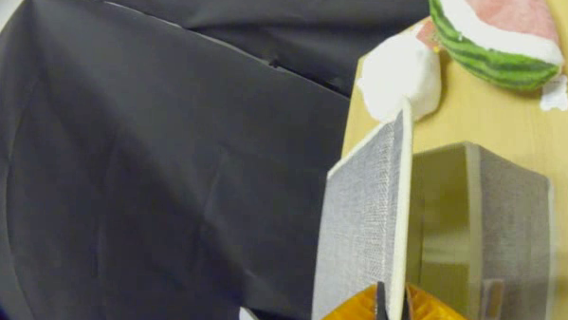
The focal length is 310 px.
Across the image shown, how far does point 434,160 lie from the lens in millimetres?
195

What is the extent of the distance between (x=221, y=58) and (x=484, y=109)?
0.870 m

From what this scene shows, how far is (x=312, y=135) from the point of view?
1.067 meters

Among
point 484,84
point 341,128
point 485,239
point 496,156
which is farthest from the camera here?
point 341,128

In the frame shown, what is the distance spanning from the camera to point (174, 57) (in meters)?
0.951

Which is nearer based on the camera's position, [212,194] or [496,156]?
[496,156]

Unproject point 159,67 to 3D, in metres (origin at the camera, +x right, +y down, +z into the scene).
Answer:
(-0.457, -0.334, 0.940)

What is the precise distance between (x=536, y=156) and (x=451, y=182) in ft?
0.627

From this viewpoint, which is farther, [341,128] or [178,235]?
[341,128]

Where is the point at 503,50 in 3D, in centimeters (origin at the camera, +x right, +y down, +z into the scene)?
(21.3, -13.2, 23.2)

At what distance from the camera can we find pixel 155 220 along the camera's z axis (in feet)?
3.089

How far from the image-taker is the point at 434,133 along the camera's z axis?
430 millimetres

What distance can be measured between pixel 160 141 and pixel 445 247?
0.947 meters

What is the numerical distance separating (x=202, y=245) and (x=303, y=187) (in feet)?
1.408

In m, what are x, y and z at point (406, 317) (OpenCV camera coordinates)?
(0.042, 0.073, 0.100)

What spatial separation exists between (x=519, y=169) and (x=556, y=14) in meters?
0.308

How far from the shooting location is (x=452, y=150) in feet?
0.596

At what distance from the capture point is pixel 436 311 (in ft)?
0.324

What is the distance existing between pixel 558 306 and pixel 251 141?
0.948 m

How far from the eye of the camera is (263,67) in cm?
102.4

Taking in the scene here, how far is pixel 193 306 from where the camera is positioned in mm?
955

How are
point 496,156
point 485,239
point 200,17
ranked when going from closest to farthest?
point 485,239 → point 496,156 → point 200,17

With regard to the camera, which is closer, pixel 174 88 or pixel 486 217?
pixel 486 217
